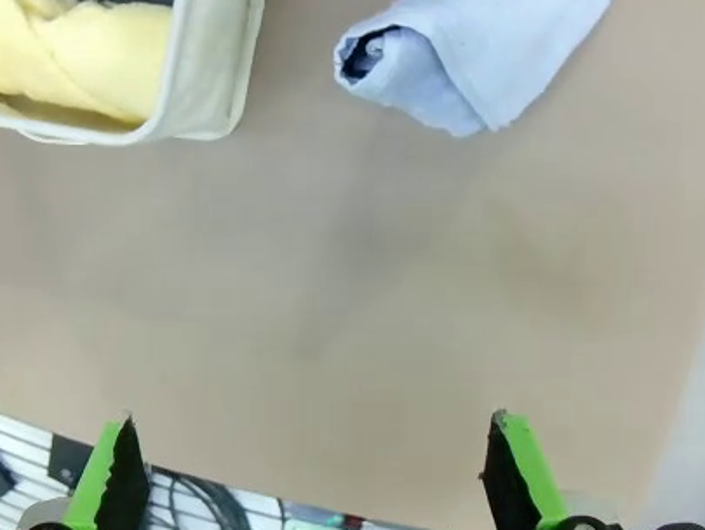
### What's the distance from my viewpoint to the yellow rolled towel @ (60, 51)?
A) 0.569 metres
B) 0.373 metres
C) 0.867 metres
B

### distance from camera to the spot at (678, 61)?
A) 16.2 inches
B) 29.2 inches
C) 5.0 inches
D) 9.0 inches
A

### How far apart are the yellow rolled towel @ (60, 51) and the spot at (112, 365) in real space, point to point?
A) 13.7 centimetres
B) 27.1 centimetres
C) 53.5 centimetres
B

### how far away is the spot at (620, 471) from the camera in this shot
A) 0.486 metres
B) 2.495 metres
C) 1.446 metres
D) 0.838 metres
A

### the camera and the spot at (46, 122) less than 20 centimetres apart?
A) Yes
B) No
B

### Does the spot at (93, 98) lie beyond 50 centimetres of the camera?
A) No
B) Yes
A

